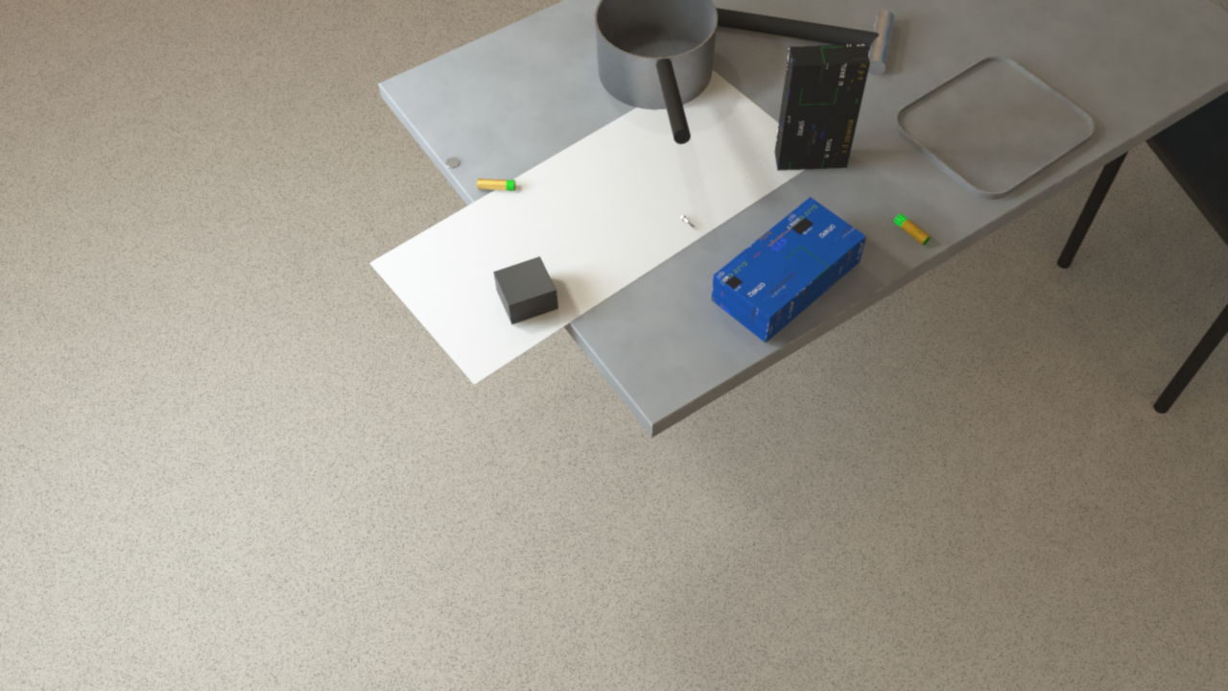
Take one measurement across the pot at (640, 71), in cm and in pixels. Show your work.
Real size ≈ 15.6 cm
Endpoints: (599, 71), (711, 71)
Size in the image = 711 - 599 = 112 px
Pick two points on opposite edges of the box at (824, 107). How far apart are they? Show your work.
Real size ≈ 10.1 cm
Endpoints: (782, 101), (858, 112)
Size in the image = √((858 - 782)² + (112 - 101)²) = 77 px
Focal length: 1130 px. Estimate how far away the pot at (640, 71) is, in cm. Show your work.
Depth = focal length × real size / size in the image = 1130 × 15.6 / 112 = 157.4 cm
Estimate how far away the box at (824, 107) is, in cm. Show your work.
Depth = focal length × real size / size in the image = 1130 × 10.1 / 77 = 148.2 cm
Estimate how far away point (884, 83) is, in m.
1.612
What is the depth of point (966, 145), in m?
1.538
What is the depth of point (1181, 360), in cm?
229.7
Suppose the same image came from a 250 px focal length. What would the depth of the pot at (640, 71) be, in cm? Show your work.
Depth = focal length × real size / size in the image = 250 × 15.6 / 112 = 34.8 cm
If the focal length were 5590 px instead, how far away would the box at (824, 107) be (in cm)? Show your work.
Depth = focal length × real size / size in the image = 5590 × 10.1 / 77 = 733.2 cm
